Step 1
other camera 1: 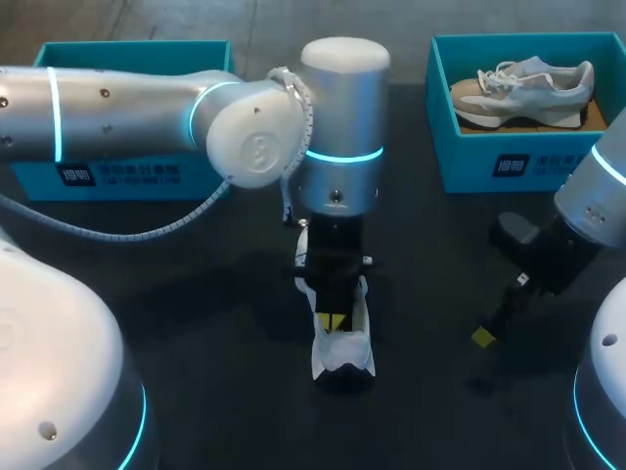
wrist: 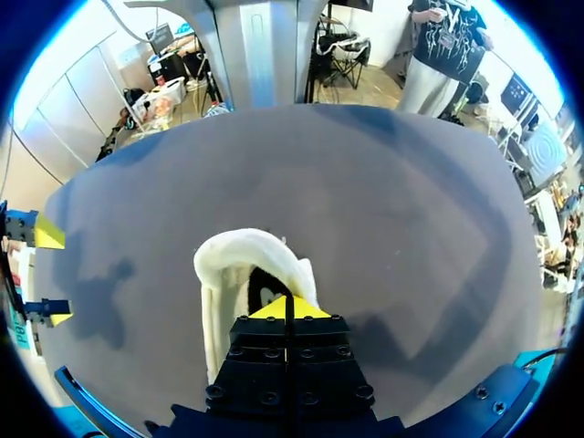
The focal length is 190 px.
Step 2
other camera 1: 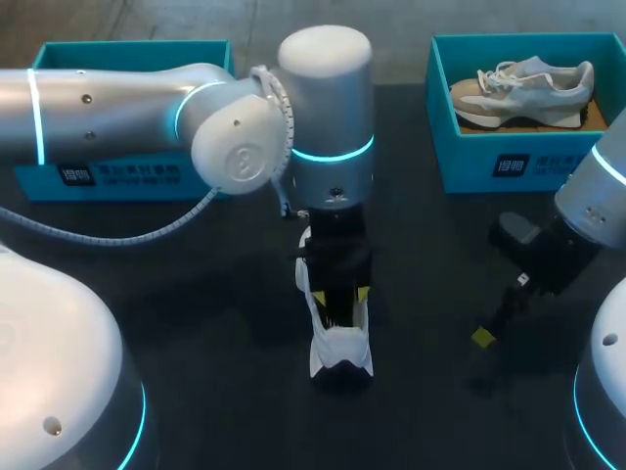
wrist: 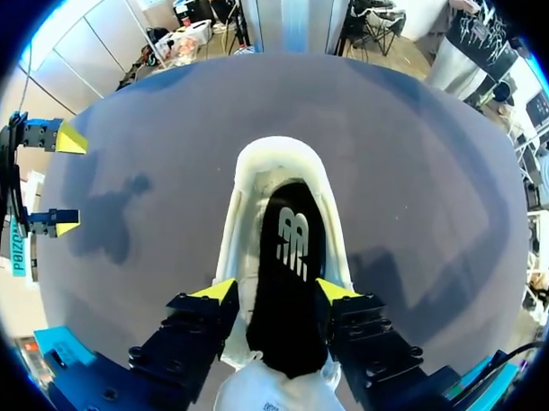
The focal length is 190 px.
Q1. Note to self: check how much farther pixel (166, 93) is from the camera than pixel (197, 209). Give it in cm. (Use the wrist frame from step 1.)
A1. 107.7 cm.

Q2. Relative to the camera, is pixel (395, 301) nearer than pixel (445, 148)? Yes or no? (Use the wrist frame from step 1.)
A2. Yes.

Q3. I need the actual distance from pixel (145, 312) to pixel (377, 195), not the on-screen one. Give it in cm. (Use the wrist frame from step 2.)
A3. 34.0 cm.

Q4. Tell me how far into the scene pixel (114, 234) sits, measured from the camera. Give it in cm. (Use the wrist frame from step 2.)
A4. 21.3 cm.

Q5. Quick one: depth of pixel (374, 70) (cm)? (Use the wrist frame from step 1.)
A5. 189.6 cm.

